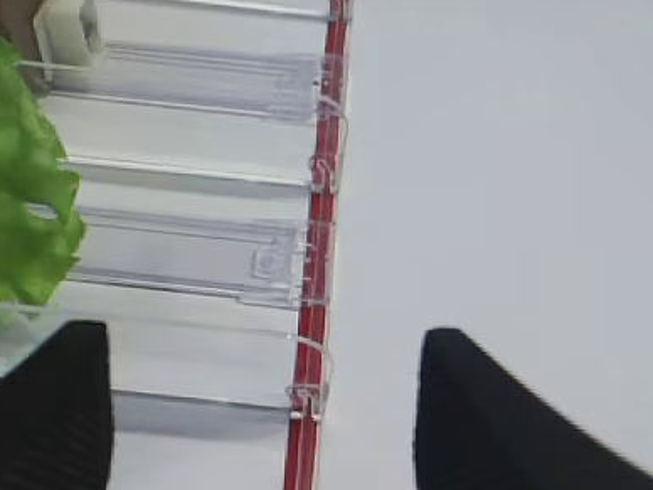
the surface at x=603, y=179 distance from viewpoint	383 millimetres.
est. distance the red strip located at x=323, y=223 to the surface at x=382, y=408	85 millimetres.
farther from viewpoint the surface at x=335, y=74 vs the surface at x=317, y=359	The surface at x=335, y=74.
